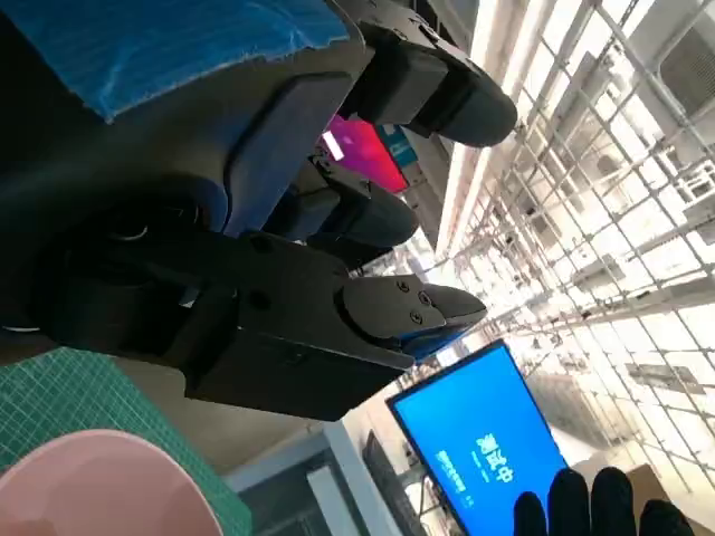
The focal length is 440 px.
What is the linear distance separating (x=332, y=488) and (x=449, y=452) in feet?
1.070

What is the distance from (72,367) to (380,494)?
788mm

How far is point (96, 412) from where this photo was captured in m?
0.378

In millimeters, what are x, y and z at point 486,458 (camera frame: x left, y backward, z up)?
(-339, -1130, -487)

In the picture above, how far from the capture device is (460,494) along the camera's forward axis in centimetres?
113.1

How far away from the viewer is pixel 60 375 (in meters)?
0.361

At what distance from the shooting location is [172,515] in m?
0.300

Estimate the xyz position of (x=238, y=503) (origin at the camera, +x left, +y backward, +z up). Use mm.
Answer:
(141, -523, -279)

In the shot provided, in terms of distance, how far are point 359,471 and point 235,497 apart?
501 millimetres

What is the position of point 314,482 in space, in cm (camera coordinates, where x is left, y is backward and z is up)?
(9.4, -98.8, -48.1)

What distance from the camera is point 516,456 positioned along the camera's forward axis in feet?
3.730

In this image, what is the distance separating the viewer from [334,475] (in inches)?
39.20

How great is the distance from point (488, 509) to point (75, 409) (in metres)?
1.098

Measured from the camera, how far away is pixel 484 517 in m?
1.138

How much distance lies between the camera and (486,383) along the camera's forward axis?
3.638 ft

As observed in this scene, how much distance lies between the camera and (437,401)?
109.6 cm
